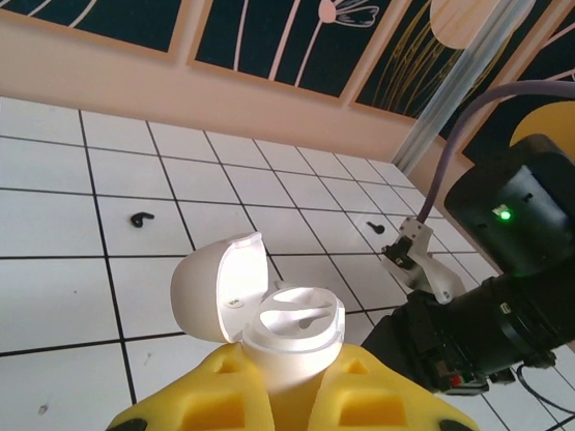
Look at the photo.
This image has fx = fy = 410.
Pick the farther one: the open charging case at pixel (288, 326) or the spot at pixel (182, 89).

My answer is the spot at pixel (182, 89).

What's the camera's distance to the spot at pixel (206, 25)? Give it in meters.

The spot at pixel (206, 25) sits about 0.609 meters away.

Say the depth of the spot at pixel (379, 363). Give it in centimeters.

Around 8.3 centimeters.

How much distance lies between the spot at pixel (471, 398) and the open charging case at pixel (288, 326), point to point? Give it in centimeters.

About 48.8 centimeters.

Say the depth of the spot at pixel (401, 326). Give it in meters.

About 0.309 meters.

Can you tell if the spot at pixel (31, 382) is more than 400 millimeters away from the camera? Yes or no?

no

